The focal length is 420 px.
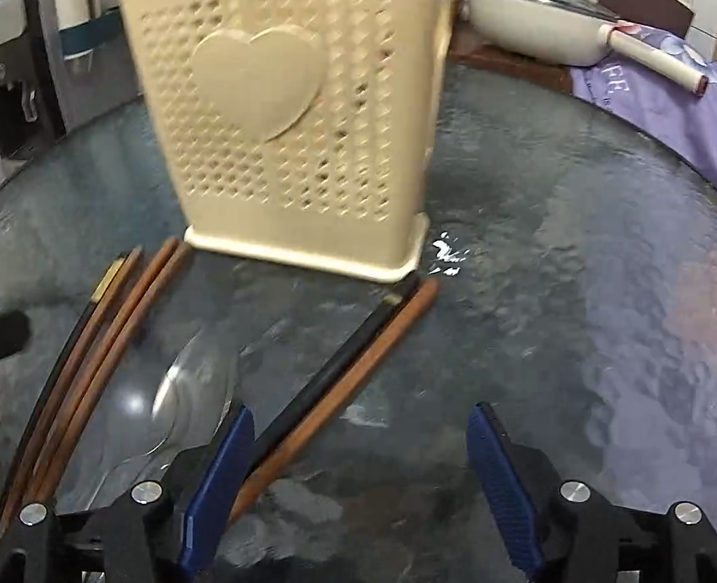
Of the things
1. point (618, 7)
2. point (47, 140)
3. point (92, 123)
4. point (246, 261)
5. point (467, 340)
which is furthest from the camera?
point (47, 140)

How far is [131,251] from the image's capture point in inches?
8.99

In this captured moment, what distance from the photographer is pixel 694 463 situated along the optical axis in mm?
129

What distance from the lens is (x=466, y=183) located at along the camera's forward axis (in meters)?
0.279

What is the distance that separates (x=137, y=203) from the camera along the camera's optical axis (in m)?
0.268

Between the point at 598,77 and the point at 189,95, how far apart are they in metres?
0.672

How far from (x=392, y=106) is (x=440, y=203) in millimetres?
124

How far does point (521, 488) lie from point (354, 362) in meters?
0.103

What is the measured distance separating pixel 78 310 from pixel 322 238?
14.2 centimetres

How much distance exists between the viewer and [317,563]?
11.5cm

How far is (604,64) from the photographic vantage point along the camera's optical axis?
0.543 meters

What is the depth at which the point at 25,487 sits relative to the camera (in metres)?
0.116

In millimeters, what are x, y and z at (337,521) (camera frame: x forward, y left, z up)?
(126, 7, -78)

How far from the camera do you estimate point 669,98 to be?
0.465 meters

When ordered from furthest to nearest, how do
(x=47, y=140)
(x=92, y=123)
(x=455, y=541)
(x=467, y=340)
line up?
1. (x=47, y=140)
2. (x=92, y=123)
3. (x=467, y=340)
4. (x=455, y=541)

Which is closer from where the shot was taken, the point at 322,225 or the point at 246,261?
the point at 322,225

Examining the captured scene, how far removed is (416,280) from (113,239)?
0.193 metres

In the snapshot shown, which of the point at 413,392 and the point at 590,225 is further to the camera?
the point at 590,225

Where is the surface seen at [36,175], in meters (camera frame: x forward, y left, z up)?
(0.323, 0.331, 0.121)

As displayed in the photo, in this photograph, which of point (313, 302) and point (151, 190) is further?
point (151, 190)

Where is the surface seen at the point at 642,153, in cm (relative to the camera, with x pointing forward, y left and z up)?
(35.3, -30.3, 14.9)

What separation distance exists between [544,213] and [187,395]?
23.8cm

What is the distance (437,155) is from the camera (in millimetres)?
309
